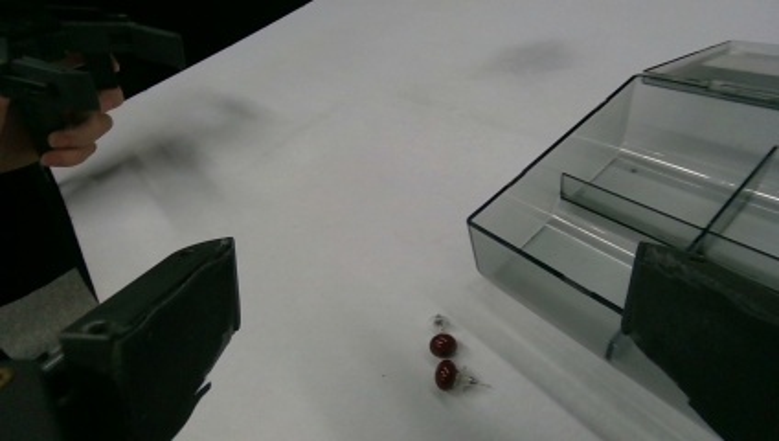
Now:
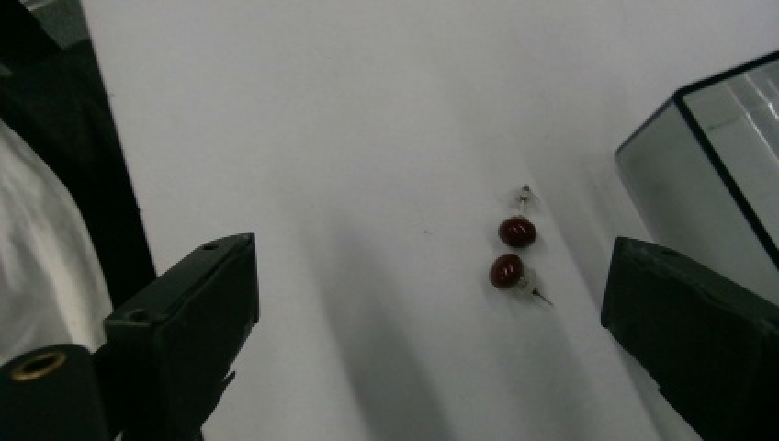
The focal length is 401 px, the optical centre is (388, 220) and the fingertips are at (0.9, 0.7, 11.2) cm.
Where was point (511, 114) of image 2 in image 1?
[412, 278]
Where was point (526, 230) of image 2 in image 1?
[447, 340]
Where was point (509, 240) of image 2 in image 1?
[440, 352]
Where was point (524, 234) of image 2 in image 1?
[446, 342]
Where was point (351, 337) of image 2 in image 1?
out of view
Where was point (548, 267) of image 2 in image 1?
[477, 361]
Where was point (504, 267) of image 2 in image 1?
[441, 370]
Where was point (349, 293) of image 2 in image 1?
out of view
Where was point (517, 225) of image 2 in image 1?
[438, 338]
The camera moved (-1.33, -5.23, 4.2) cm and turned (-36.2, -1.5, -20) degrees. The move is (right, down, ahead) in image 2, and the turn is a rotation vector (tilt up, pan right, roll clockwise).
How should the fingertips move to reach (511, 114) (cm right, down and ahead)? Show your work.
Same point in image 1: (412, 278)
Lens distortion: small
With the camera's turn undone = (412, 278) rotated by (36.2, 1.5, 20) degrees = (451, 21)
Disparity in y = 21 − 114 = -93 px
Pixels from centre = 21 − 220 = -199 px
Depth = (focal length × move down − pixels from centre × move ahead) / disparity = (401 × (-5.23) − (-199) × 4.2) / (-93) = (-2097.23 − (-835.8)) / (-93) = -1261.43 / (-93) = 13.6 cm
Right of the camera = (x − centre x) × depth / focal length = (511 − 388) × 13.6 / 401 = 4.2 cm
Down from the camera = (y − centre y) × depth / focal length = (114 − 220) × 13.6 / 401 = -3.6 cm
From the fingertips = (right, down, depth) − fingertips = (4.2, -3.6, 13.6) − (0.9, 0.7, 11.2) = (3.3, -4.3, 2.4) cm
Between the fingers? no
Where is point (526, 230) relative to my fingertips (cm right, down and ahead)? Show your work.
Same point in image 1: (447, 340)
Lens distortion: small
With the camera's turn undone = (447, 340) rotated by (36.2, 1.5, 20) degrees = (458, 99)
Disparity in y = 99 − 230 = -131 px
Pixels from centre = 99 − 220 = -121 px
Depth = (focal length × move down − pixels from centre × move ahead) / disparity = (401 × (-5.23) − (-121) × 4.2) / (-131) = (-2097.23 − (-508.2)) / (-131) = -1589.03 / (-131) = 12.1 cm
Right of the camera = (x − centre x) × depth / focal length = (526 − 388) × 12.1 / 401 = 4.2 cm
Down from the camera = (y − centre y) × depth / focal length = (230 − 220) × 12.1 / 401 = 0.3 cm
From the fingertips = (right, down, depth) − fingertips = (4.2, 0.3, 12.1) − (0.9, 0.7, 11.2) = (3.3, -0.4, 0.9) cm
Between the fingers? maybe
